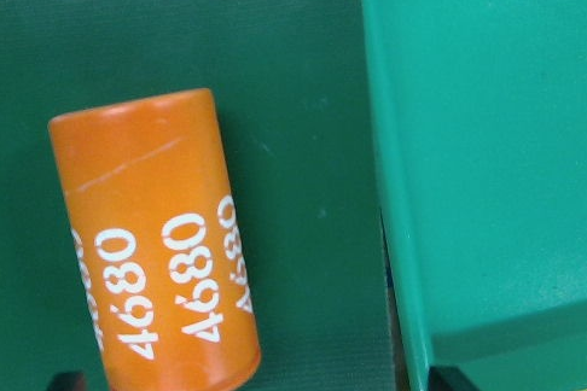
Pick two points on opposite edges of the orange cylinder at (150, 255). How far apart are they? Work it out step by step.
Physical size ≈ 4.3 cm
Edges: (79, 270), (239, 238)
Apparent size = √((239 − 79)² + (270 − 238)²) = 163 px
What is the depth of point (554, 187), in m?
0.257
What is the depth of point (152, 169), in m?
0.134
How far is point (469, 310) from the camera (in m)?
0.264
